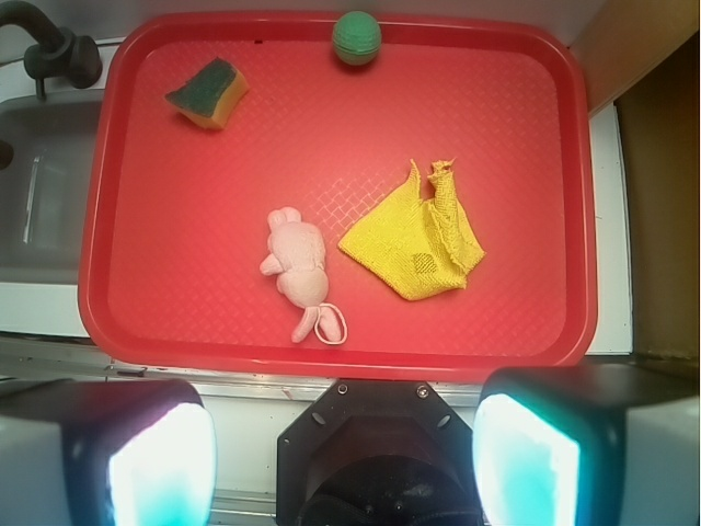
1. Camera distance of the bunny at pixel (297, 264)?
The camera is 28.3 centimetres from the bunny at pixel (297, 264).
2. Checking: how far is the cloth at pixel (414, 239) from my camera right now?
Depth: 29.8 centimetres.
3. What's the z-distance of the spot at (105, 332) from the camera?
Looks like 28.1 centimetres.
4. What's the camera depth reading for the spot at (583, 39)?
Depth: 29.8 centimetres.
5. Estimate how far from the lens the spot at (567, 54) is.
The depth is 30.2 centimetres.
